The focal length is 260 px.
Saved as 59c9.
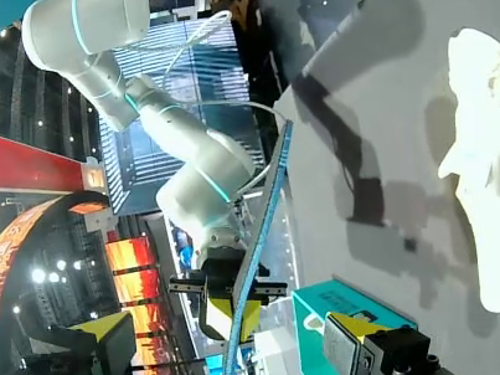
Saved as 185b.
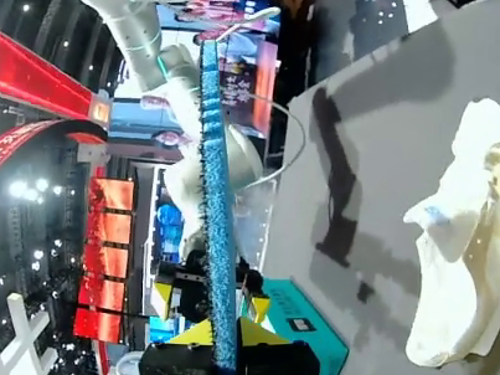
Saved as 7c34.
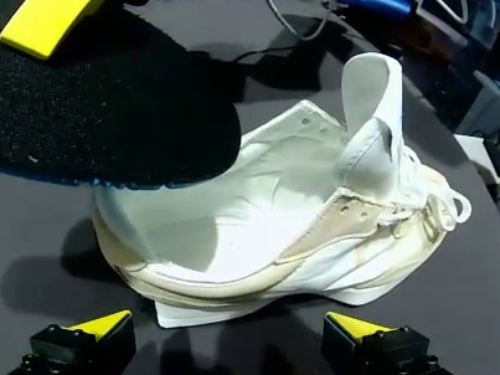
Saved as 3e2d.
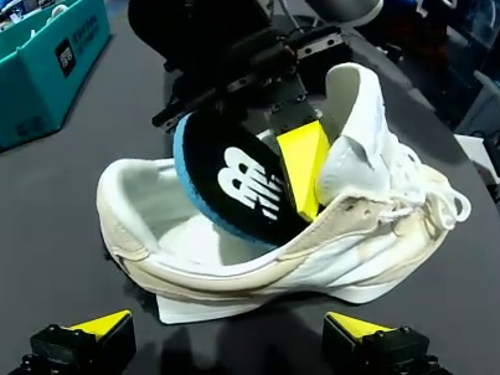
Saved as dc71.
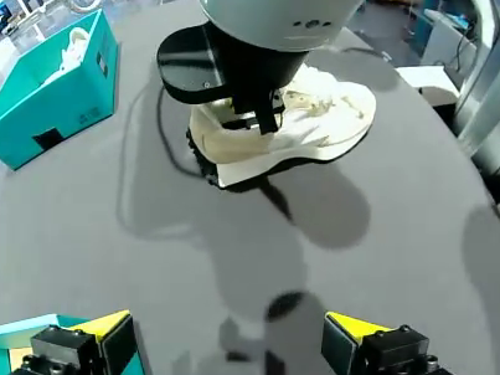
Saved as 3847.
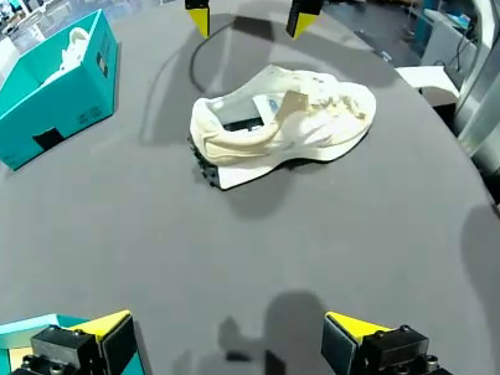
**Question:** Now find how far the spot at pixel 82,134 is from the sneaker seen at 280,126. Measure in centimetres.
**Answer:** 40.6

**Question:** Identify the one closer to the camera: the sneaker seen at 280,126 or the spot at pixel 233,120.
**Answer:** sneaker seen at 280,126

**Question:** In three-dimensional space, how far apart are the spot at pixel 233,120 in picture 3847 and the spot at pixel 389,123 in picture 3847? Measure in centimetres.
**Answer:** 27.3

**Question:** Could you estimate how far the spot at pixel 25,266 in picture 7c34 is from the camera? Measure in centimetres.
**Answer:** 18.4

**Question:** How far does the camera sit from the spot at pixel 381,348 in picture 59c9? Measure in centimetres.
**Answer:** 6.0

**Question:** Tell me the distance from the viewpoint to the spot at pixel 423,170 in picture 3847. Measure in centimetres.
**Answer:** 35.7

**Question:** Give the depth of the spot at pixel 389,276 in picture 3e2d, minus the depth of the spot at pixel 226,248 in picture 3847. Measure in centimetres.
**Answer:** -15.5

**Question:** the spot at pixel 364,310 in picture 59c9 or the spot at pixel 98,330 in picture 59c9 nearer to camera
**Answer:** spot at pixel 98,330 in picture 59c9

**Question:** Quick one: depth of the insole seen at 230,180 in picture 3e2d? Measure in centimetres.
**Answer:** 12.0

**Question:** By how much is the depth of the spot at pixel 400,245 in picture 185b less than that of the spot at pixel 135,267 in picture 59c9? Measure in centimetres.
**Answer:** 602.1

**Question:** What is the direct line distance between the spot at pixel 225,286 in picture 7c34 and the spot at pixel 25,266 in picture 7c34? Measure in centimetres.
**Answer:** 22.8

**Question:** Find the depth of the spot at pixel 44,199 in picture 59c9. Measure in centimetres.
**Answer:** 455.0

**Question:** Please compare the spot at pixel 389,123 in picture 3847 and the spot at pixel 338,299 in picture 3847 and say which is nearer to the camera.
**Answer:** spot at pixel 338,299 in picture 3847

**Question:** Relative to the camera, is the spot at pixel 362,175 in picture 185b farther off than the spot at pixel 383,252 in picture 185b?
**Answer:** yes

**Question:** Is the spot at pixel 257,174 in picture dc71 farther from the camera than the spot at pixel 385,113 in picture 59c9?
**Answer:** no

